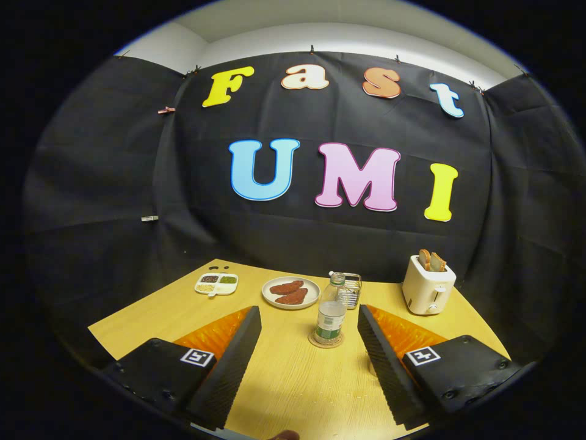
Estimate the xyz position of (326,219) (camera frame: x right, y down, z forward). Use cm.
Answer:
(13.7, -0.2, 81.8)

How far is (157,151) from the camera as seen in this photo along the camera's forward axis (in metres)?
0.86

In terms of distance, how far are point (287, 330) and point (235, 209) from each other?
0.62 m

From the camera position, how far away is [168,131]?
0.87m

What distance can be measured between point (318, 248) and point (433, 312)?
54.5 cm

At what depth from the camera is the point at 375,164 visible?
2.515 feet

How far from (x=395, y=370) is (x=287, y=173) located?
82.1 cm

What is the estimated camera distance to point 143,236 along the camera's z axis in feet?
2.81

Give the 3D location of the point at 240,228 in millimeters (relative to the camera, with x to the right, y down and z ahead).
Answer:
(-235, 41, 877)

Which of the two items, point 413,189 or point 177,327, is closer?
point 177,327

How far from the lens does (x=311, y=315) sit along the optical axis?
1.700 feet

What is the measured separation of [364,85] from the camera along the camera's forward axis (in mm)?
719

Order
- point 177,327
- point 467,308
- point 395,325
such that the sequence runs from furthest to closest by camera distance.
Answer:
point 467,308
point 177,327
point 395,325

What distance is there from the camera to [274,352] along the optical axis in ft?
1.14

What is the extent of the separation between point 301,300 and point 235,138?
825 mm

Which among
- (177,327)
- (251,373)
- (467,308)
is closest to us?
(251,373)

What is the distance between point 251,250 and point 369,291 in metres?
0.54

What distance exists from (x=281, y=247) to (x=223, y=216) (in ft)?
1.03

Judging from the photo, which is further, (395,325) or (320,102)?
(320,102)

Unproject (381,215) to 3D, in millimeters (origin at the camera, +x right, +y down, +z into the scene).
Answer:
(371, -25, 788)

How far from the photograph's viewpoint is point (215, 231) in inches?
35.77

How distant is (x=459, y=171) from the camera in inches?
28.43

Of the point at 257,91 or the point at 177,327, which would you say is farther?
the point at 257,91
